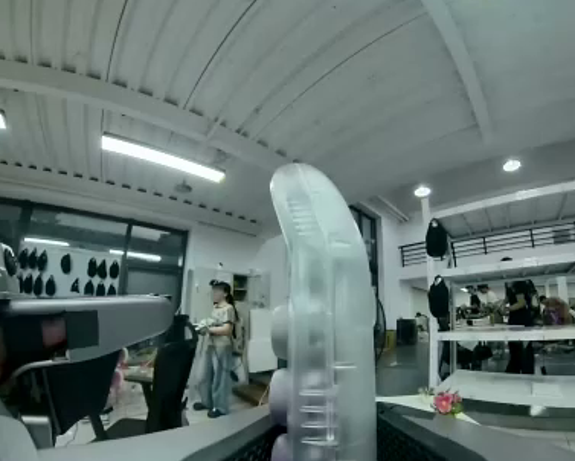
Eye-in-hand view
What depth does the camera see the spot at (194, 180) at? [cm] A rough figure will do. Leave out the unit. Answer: 319
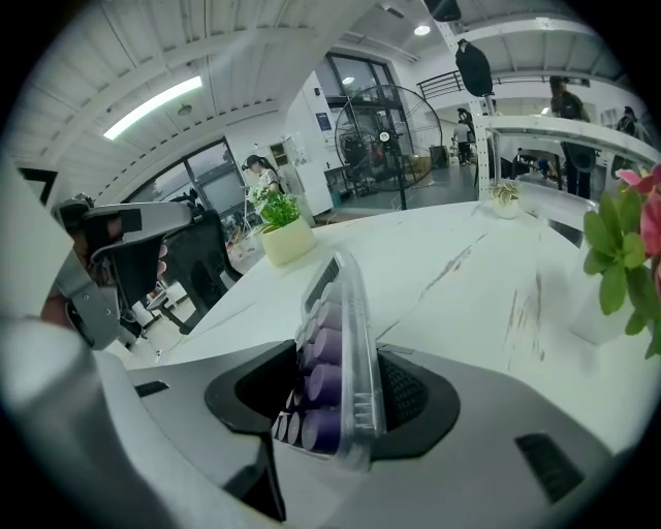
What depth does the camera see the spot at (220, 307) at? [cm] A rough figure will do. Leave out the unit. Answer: 27
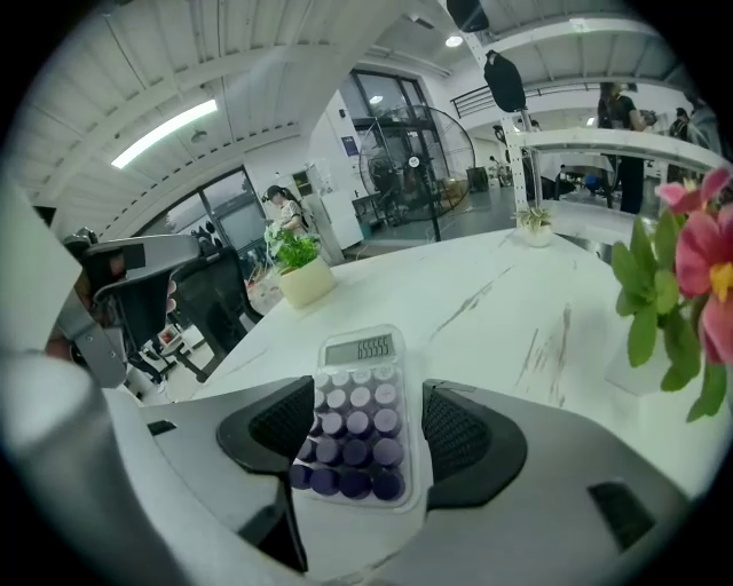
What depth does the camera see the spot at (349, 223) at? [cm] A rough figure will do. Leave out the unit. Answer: 307
